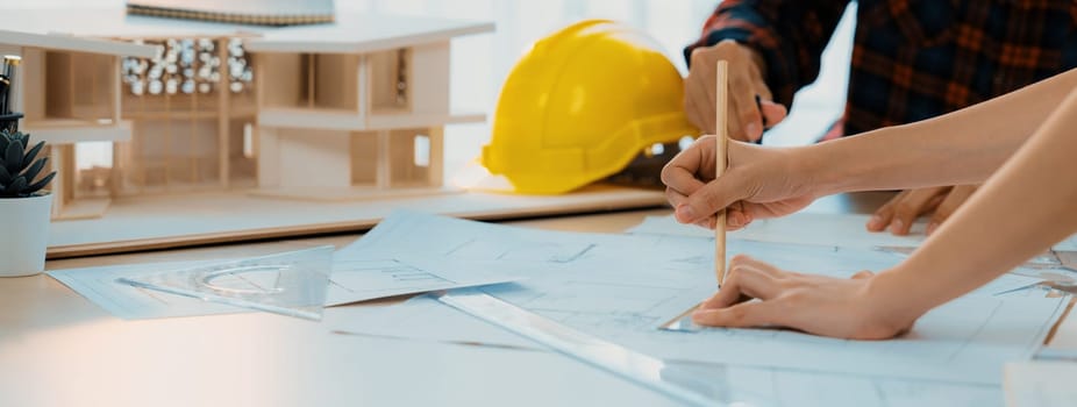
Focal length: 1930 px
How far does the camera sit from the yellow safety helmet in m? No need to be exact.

2.1 m

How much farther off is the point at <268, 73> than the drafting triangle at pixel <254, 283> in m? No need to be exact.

0.5 m

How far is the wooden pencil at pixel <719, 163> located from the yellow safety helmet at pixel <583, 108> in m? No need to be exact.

0.6 m

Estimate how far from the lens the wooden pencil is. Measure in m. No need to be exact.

1.5 m

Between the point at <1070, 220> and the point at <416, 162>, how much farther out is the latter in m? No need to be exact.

0.9 m

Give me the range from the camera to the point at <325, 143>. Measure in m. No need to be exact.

2.1 m

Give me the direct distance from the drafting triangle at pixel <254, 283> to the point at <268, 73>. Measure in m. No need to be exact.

0.5 m

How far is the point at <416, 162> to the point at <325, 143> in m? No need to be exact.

0.1 m

